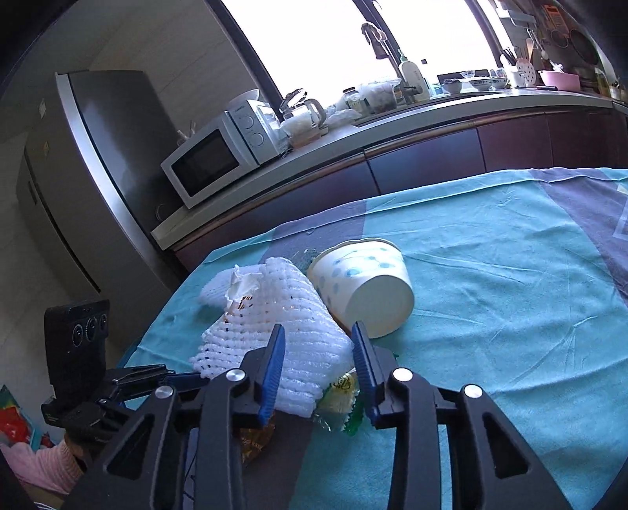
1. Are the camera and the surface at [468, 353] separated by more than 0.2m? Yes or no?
No.
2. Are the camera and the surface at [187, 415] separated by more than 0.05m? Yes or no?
Yes.
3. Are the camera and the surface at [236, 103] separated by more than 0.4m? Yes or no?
Yes.
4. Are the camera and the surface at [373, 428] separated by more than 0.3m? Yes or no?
No.
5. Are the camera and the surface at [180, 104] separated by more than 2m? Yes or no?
No.
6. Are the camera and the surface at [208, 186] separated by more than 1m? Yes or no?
No.
